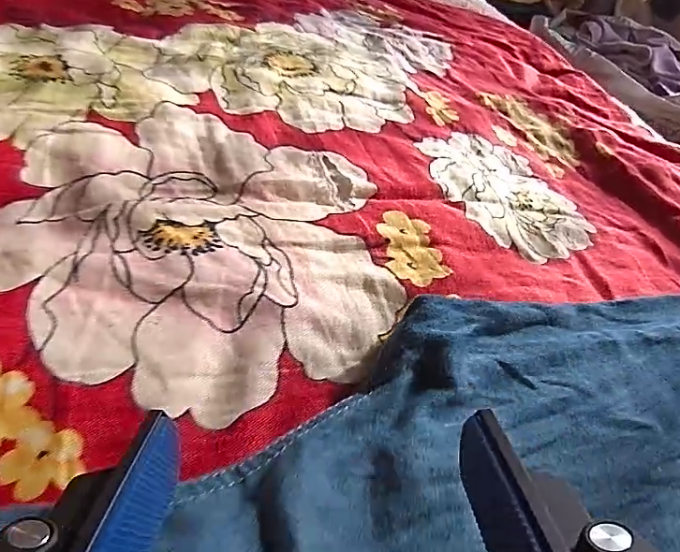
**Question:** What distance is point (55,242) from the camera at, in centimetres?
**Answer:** It's 18.5 centimetres away.

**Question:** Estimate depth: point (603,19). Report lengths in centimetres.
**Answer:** It's about 156.4 centimetres away.

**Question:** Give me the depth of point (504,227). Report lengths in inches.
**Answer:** It's 11.5 inches away.

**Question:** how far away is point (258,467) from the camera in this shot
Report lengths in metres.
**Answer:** Maybe 0.145 metres.

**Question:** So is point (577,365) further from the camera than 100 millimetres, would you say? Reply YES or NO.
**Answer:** YES

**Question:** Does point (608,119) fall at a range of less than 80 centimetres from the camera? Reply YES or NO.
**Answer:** YES

